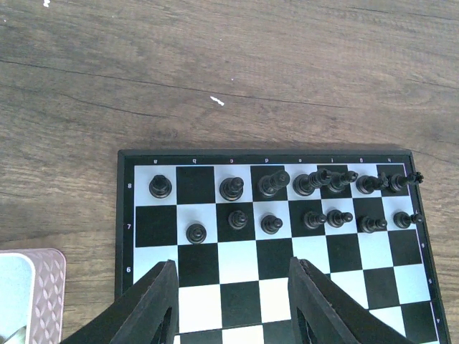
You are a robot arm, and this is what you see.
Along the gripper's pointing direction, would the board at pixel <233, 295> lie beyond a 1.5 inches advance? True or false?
true

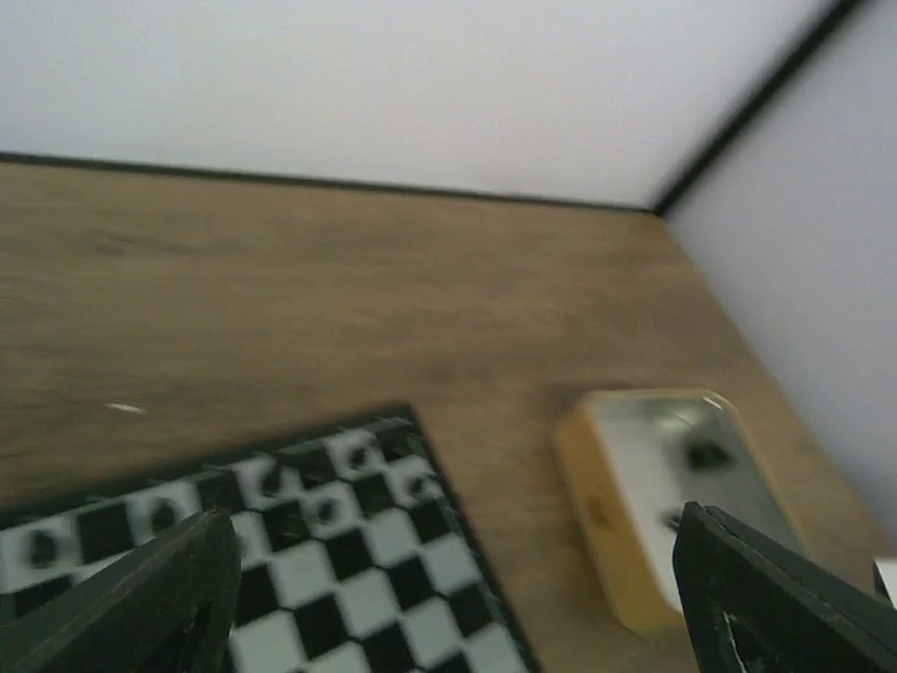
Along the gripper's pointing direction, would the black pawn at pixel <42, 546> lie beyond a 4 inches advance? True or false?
true

